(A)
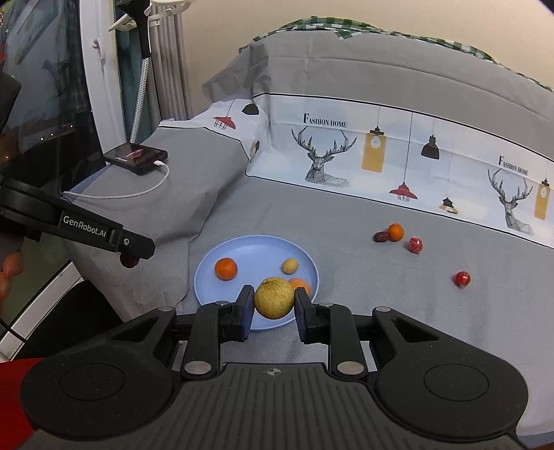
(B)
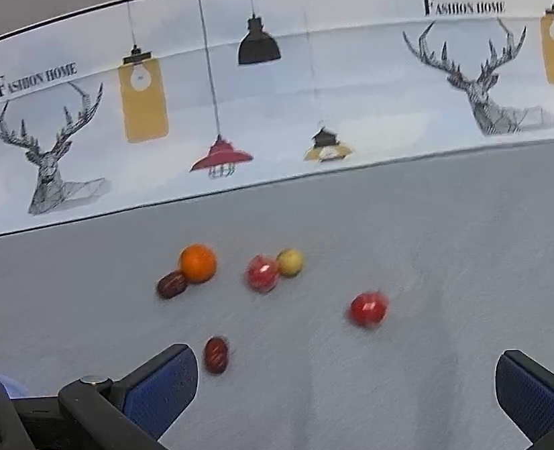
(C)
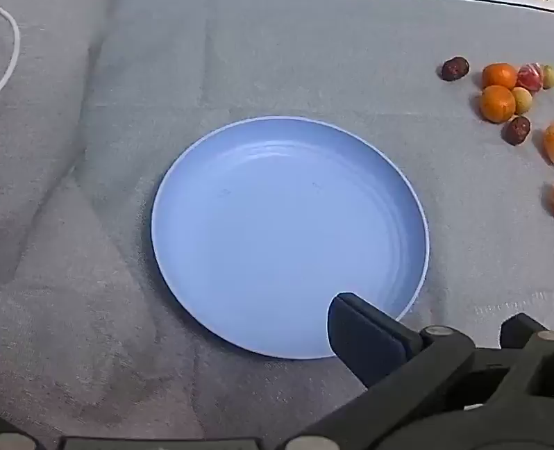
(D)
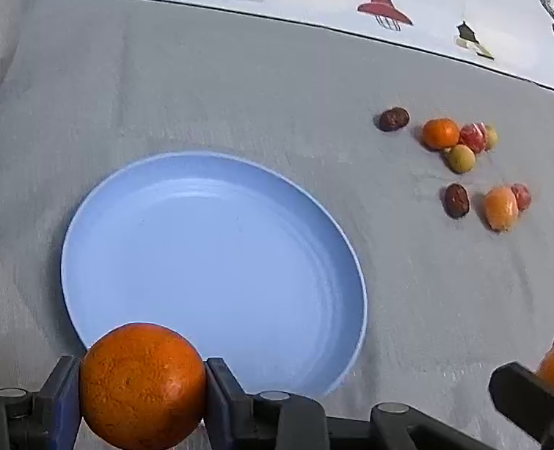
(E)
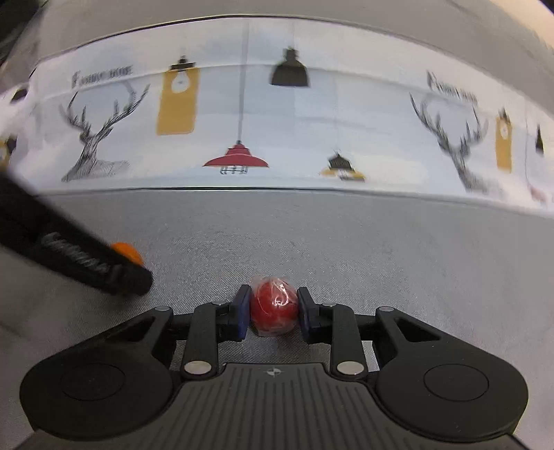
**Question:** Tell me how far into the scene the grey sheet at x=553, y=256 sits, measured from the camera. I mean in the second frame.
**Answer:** 0.440 m

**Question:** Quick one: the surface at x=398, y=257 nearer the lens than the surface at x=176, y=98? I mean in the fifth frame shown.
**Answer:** Yep

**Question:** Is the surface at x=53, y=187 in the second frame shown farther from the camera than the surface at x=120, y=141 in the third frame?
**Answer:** Yep

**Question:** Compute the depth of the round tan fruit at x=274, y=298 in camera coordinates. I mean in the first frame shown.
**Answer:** 0.126 m

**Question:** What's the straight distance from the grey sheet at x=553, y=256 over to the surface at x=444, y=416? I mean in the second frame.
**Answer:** 0.212 m

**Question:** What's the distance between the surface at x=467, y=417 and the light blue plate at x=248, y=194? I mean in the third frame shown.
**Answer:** 0.330 m

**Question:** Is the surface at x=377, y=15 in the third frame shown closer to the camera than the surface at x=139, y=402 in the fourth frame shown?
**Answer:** Nope

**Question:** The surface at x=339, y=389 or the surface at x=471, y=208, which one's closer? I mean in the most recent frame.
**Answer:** The surface at x=339, y=389

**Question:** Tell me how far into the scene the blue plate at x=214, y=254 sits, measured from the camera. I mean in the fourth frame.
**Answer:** 0.369 m

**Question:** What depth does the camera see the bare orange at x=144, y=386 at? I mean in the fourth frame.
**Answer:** 0.124 m

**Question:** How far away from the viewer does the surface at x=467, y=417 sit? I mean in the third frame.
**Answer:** 0.072 m

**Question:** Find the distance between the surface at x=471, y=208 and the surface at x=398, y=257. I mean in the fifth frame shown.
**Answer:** 0.186 m

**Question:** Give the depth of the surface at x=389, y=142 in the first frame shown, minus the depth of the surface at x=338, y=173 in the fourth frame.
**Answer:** 0.187 m

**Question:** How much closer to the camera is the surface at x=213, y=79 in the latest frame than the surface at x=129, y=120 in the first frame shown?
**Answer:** 0.559 m

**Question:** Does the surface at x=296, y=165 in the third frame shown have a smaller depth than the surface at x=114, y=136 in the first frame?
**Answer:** Yep

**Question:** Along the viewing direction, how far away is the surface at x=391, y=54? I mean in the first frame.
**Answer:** 0.549 m

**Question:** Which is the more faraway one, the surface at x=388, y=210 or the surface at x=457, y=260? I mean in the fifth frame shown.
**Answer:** The surface at x=388, y=210

